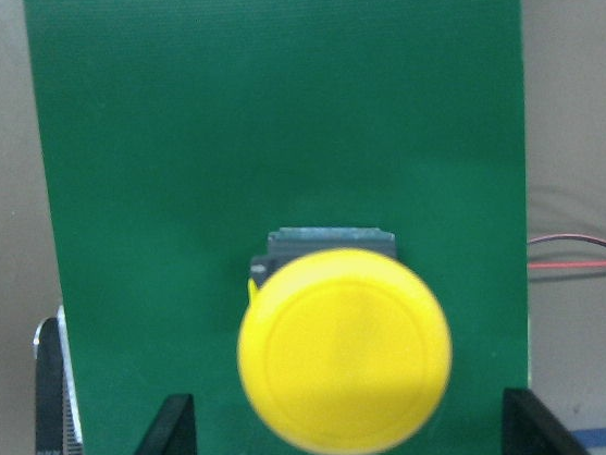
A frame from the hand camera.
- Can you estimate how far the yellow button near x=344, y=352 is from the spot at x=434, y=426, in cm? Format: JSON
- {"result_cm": 6.0}
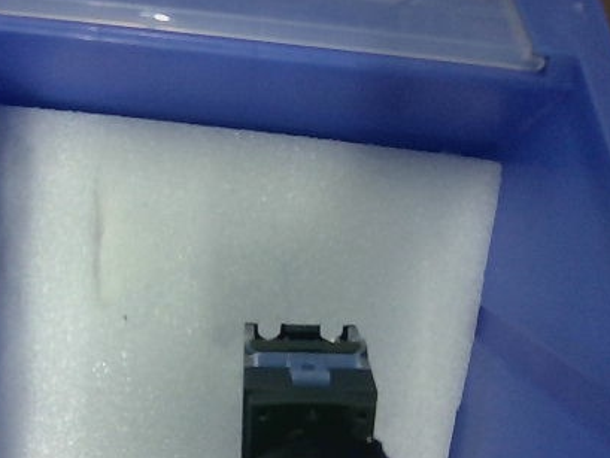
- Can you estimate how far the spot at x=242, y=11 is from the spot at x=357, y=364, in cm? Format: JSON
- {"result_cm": 10.0}
